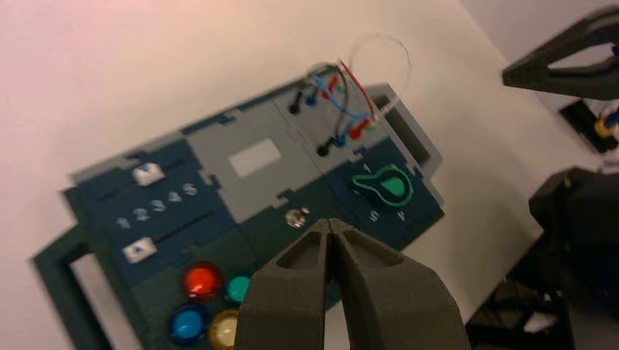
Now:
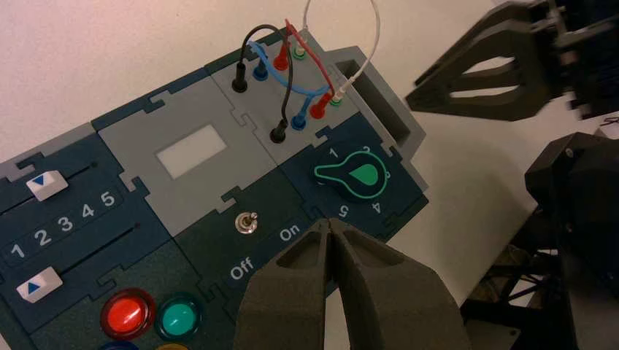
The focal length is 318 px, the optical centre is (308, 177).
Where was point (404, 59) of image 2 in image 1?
[425, 96]
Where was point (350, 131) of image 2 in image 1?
[381, 152]
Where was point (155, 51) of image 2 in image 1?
[219, 78]
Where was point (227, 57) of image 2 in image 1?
[287, 87]
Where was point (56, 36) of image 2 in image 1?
[145, 62]
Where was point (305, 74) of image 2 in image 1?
[346, 103]
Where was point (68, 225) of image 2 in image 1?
[162, 207]
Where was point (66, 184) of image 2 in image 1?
[164, 175]
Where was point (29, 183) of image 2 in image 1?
[137, 172]
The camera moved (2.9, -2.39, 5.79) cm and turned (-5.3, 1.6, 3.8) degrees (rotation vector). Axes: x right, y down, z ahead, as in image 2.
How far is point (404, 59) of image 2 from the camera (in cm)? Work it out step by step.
Same point in image 1: (425, 96)
Lens distortion: small
Without the rotation = (425, 96) rotated by (5.3, -1.6, -3.8) degrees = (412, 57)
Parallax in x = 412 - 404 = 8 px, too small to triangulate
Depth by eye ≈ 44.4 cm
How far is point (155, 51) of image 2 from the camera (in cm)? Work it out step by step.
Same point in image 1: (219, 78)
Lens distortion: small
Without the rotation = (219, 78) rotated by (5.3, -1.6, -3.8) degrees = (199, 50)
Parallax in x = 199 - 155 = 44 px
Pixels from centre = 199 - 308 = -109 px
Depth = (focal length * move right - pixels from centre * move ahead) / parallax = (318 * 2.9 - (-109) * 5.79) / 44 = (922.2 - (-631.11)) / 44 = 1553.31 / 44 = 35.3 cm
